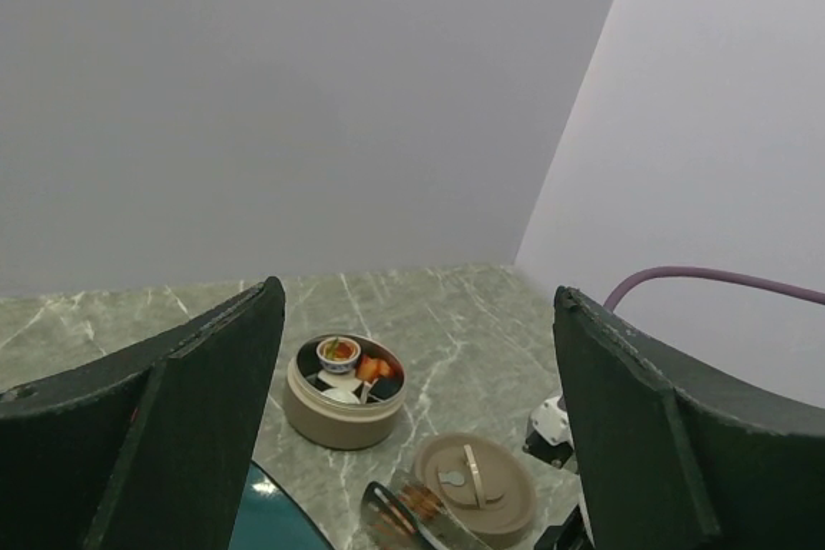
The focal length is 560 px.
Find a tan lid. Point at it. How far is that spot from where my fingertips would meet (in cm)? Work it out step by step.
Where the fingertips would meet: at (416, 296), depth ≈ 14.9 cm
Tan lid: at (477, 477), depth ≈ 50.5 cm
Ahead = object depth − fingertip depth = 50.5 − 14.9 = 35.6 cm
Right of the fingertips ≈ 4.1 cm
Down from the fingertips ≈ 20.6 cm
Straight-line distance = √(ahead² + right² + down²) = √(35.6² + 4.1² + 20.6²) = 41.3 cm
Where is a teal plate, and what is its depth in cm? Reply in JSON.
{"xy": [277, 537], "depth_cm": 39.9}
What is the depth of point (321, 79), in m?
0.675
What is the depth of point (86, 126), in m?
0.550
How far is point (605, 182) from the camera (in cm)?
92.0
